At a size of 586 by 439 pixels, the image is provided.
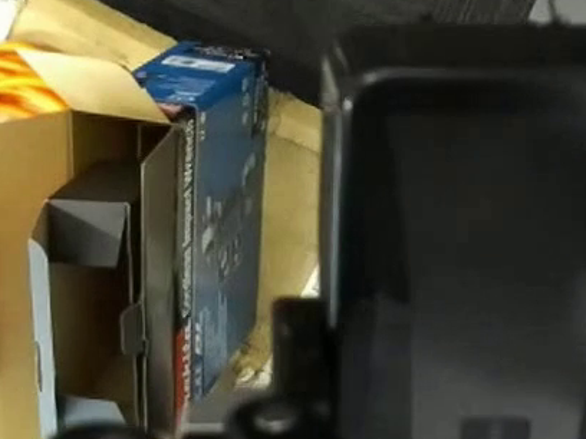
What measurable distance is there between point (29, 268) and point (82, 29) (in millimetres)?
444

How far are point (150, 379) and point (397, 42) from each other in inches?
34.55

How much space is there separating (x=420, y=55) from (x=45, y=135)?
84.6cm

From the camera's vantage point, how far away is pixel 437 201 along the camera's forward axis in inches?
5.43

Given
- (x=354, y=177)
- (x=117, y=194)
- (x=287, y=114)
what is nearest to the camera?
(x=354, y=177)

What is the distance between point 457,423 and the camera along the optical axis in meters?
0.15

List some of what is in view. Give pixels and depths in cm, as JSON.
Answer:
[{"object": "duster", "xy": [510, 201], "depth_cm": 13.8}]

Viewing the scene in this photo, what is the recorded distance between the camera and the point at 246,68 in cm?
114.5

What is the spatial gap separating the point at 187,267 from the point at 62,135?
0.596 ft

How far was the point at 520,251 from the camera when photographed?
0.462 feet

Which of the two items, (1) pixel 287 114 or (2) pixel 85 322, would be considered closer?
(2) pixel 85 322

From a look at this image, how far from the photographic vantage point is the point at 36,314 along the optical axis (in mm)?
880

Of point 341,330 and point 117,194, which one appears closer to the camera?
point 341,330

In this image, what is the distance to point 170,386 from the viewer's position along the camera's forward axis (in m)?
1.04

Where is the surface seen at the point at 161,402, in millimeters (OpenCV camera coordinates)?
(-128, 179, 1022)

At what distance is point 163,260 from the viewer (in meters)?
0.97

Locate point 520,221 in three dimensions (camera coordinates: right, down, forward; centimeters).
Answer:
(3.0, 0.0, 13.9)

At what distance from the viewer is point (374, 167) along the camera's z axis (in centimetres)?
13.6
